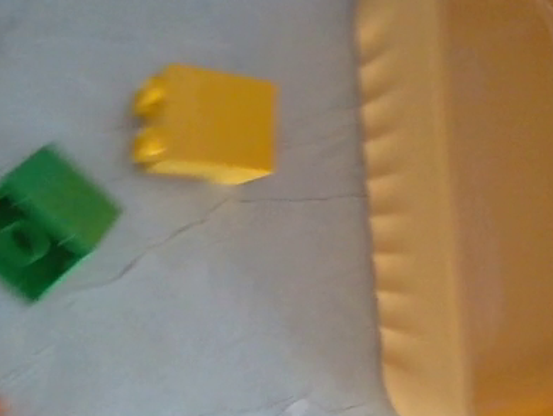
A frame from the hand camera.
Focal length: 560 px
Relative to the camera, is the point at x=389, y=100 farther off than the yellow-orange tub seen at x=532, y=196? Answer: no
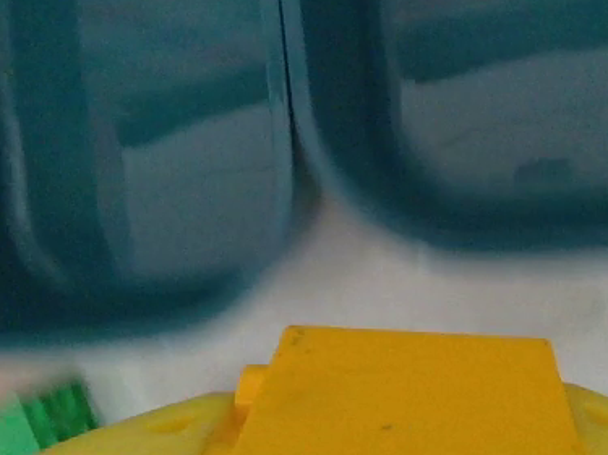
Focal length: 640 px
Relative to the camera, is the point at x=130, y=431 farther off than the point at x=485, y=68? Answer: no
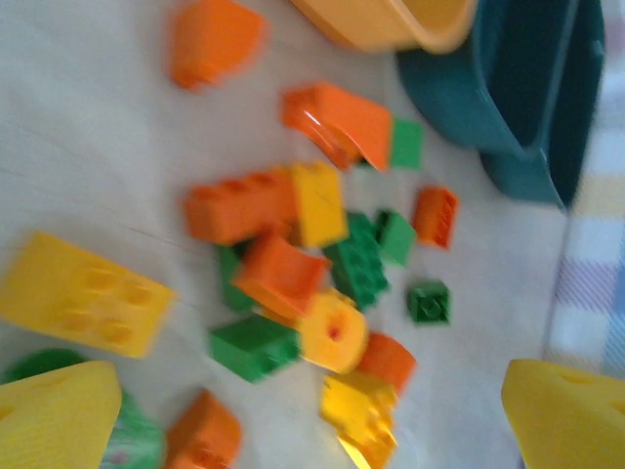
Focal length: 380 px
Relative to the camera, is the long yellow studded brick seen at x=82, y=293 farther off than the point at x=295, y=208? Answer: no
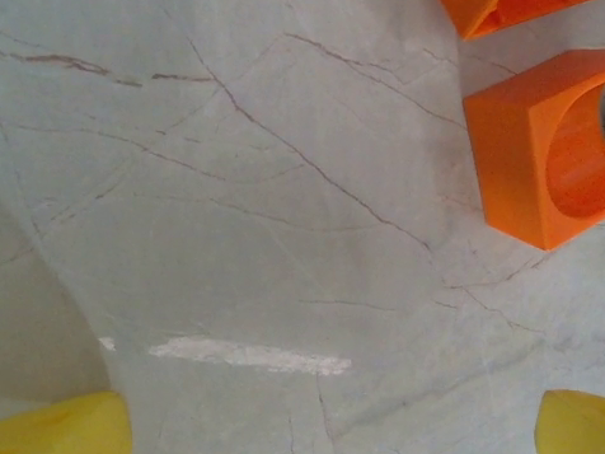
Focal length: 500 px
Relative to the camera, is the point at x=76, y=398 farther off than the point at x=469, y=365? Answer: no
